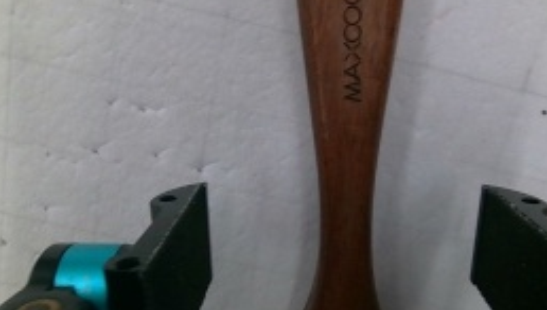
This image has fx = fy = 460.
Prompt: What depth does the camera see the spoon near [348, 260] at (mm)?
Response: about 96 millimeters

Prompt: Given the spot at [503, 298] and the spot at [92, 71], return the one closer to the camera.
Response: the spot at [503, 298]

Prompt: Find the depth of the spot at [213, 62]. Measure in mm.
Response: about 109 millimeters

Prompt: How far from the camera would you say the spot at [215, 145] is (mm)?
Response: about 113 millimeters

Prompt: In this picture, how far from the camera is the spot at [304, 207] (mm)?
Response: about 115 millimeters

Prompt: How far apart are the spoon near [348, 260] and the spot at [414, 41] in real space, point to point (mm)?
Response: about 52 millimeters

